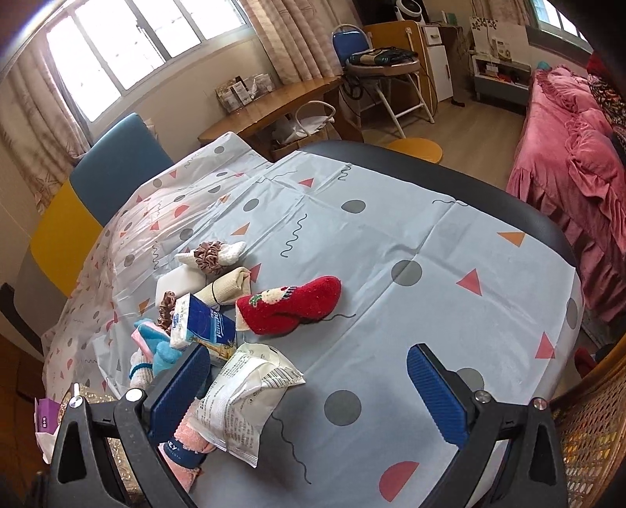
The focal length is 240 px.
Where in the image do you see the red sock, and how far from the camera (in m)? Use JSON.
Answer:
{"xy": [290, 301], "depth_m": 0.213}

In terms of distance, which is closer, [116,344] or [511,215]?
[511,215]

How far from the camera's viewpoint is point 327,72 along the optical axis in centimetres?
95.8

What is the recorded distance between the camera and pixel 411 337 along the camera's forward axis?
0.185 m

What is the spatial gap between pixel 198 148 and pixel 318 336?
3.985ft

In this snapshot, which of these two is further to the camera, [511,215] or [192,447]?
[511,215]

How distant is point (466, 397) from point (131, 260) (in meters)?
0.528

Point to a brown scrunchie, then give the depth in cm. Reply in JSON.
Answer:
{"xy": [209, 254], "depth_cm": 28.5}

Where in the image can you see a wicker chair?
(587, 430)

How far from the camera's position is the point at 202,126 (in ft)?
3.212

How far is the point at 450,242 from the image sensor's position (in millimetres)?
216

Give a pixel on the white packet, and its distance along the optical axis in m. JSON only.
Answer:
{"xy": [250, 395], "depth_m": 0.170}

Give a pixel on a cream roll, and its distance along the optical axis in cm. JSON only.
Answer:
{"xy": [227, 289], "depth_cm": 26.1}

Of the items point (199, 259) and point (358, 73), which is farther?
point (358, 73)

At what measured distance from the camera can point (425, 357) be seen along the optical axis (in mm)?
91

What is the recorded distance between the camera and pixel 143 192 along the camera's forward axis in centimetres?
59.1

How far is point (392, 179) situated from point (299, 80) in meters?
1.114

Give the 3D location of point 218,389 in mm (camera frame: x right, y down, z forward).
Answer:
(-76, 99, 177)

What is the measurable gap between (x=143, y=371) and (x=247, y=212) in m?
0.292

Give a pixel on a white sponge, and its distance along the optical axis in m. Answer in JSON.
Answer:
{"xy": [176, 281], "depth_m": 0.326}

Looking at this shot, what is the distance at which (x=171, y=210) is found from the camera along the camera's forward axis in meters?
0.467

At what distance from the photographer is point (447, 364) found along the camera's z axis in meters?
0.159

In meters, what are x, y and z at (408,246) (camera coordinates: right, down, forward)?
(0.105, -0.027, 0.235)
